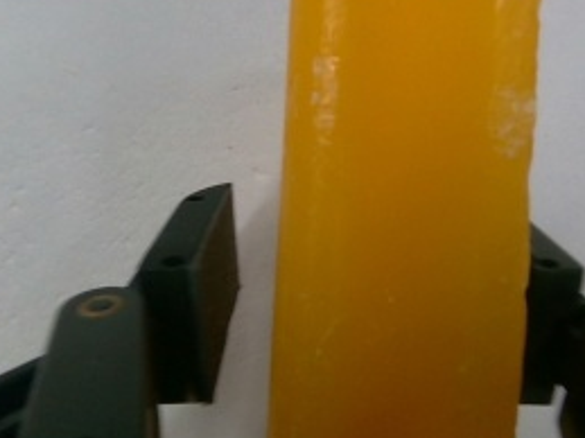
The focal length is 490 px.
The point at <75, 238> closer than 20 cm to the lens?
yes
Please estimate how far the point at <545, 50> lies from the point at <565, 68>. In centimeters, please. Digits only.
0.7
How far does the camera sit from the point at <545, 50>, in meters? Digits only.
0.124
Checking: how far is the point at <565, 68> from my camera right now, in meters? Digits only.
0.124
